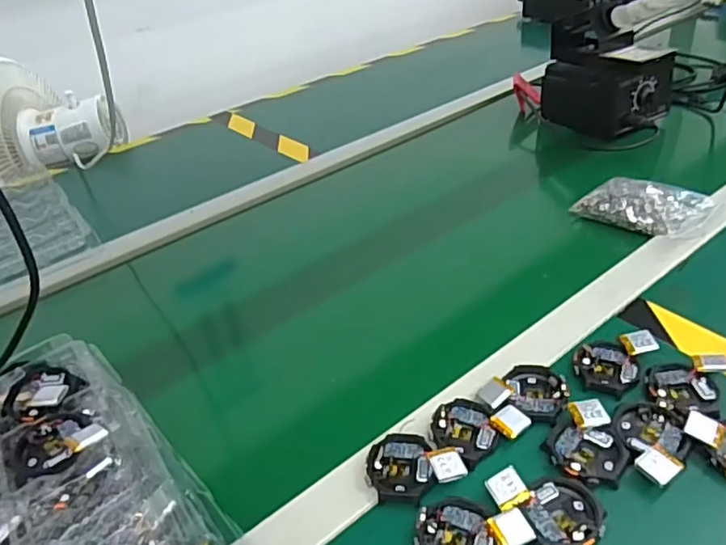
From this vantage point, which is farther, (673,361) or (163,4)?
(163,4)

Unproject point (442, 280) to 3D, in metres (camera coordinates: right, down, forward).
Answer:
(0.136, 0.015, 1.020)

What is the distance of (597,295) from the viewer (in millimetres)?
553

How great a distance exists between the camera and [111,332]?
773 millimetres

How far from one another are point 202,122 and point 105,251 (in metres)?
0.418

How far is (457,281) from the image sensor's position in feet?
3.368

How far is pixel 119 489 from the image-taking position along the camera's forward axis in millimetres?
382

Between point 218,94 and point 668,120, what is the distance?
1.723 meters

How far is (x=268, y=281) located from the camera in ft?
2.896

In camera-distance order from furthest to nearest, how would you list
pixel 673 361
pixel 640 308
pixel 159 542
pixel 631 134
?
pixel 631 134 > pixel 640 308 > pixel 673 361 > pixel 159 542

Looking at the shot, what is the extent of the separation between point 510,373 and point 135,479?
0.929ft

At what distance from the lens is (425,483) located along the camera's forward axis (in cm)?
39.8

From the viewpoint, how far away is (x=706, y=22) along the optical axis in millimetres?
1420

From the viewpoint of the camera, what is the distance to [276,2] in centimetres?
222.6

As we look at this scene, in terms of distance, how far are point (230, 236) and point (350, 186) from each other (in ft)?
0.644

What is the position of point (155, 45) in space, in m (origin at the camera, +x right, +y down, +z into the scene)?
(-0.711, -0.777, 2.043)

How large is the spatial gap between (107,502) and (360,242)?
617 mm

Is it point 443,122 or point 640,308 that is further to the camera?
point 443,122

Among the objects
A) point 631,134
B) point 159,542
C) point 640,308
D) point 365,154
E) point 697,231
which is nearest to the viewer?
point 159,542

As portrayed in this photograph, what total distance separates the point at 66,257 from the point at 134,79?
5.074 ft

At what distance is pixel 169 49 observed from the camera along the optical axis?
2.076m

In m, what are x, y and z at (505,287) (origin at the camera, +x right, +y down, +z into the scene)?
(0.250, 0.026, 1.046)

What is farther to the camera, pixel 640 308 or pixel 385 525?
pixel 640 308
